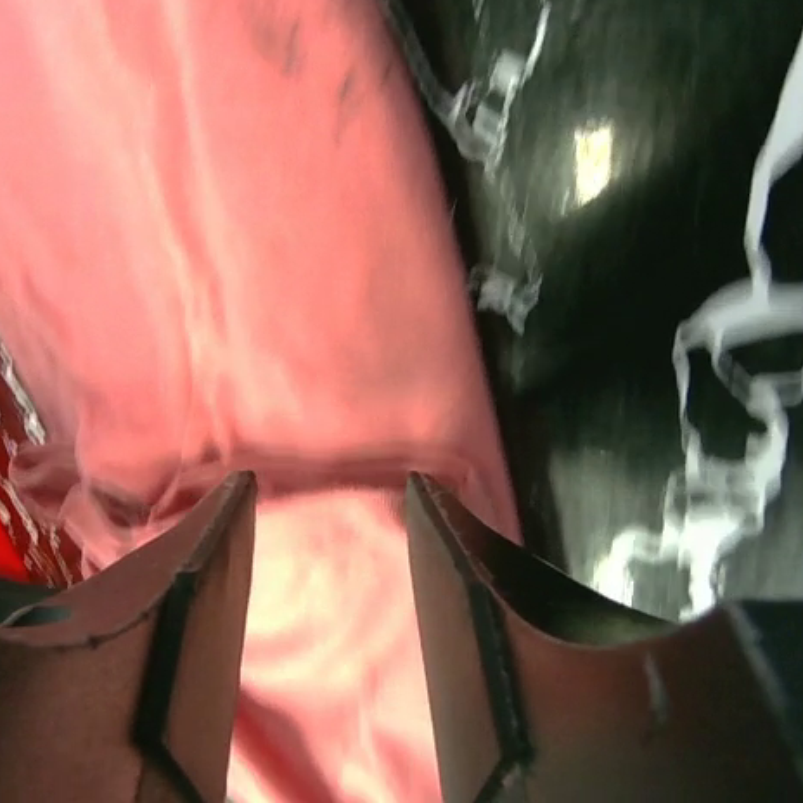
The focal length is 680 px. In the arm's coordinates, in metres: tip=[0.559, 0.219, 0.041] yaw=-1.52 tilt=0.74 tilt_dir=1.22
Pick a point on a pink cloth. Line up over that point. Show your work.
Pink cloth: pixel (170, 170)
Going straight down, the gripper lands at: (376, 445)
Gap right in the image ≈ -0.062 m
Gap up in the image ≈ 0.054 m
Image right, in the arm's axes = (cos(yaw), sin(yaw)) = (cos(-1.52), sin(-1.52)) = (0.051, -0.999)
Image up, in the arm's axes = (-sin(yaw), cos(yaw)) = (0.999, 0.051)
Move = gap right × image right + gap up × image up = -0.062 × (0.051, -0.999) + 0.054 × (0.999, 0.051) = (0.051, 0.065) m
Goal = tip + move = (0.559, 0.219) + (0.051, 0.065) = (0.610, 0.284) m
Distance to move = √(0.051² + 0.065²) = 0.083 m
Lined up before the move (within 0.02 m)? 0.083 ≥ 0.02, so no
